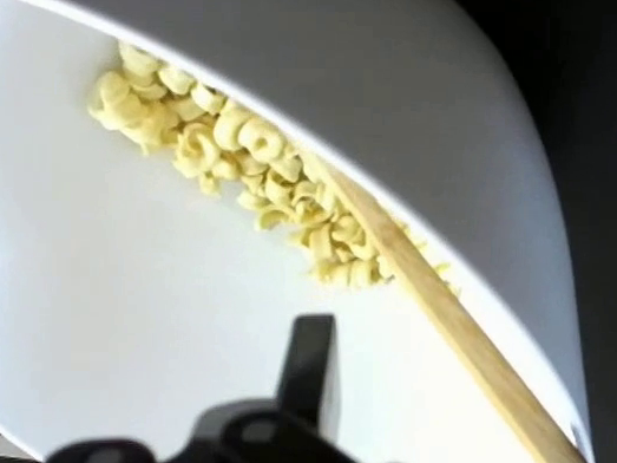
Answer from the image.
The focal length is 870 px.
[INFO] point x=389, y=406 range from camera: 0.40 m
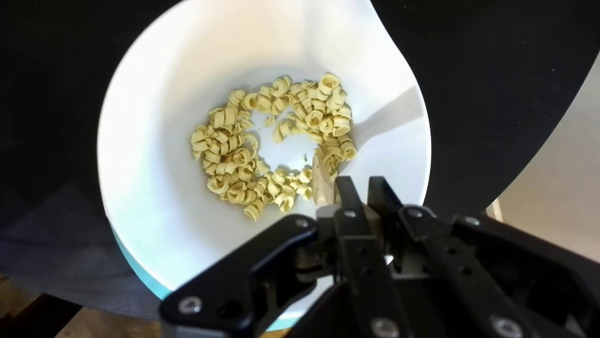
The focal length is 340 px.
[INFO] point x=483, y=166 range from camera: 0.45 m
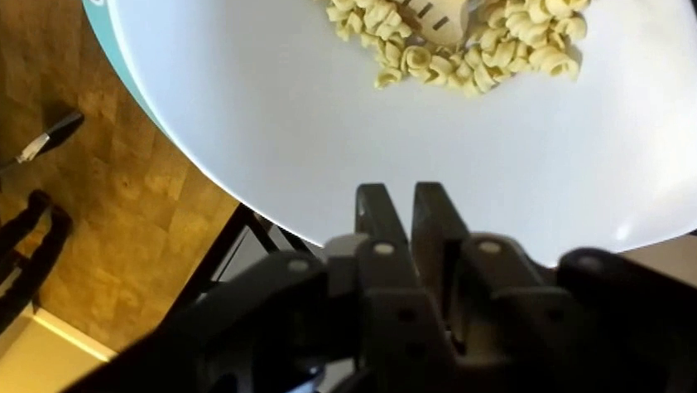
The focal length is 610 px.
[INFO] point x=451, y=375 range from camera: 0.09 m
